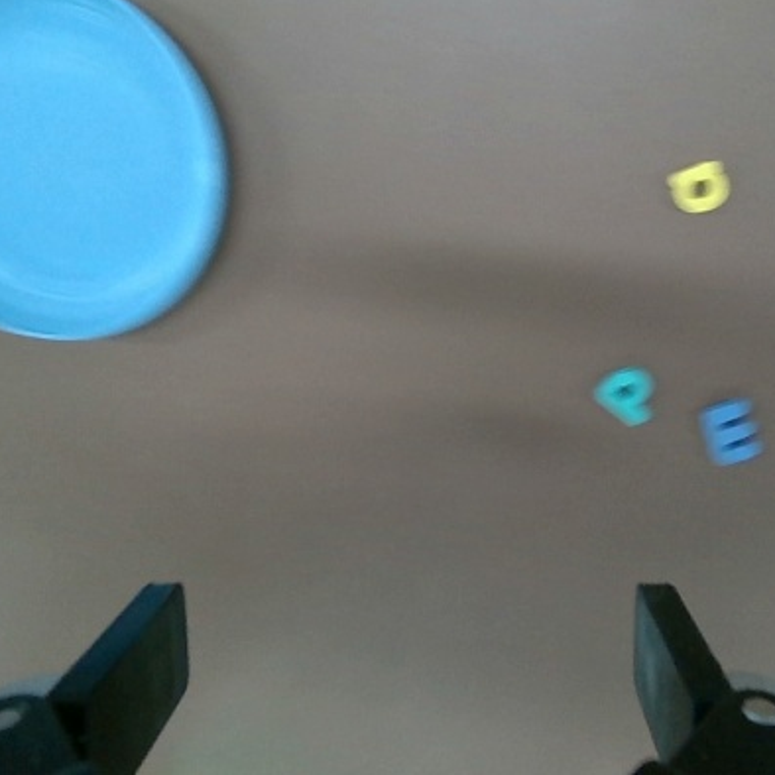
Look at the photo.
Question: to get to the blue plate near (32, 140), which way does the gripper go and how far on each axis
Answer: 0.226 m to the left; 0.134 m up; 0.266 m forward

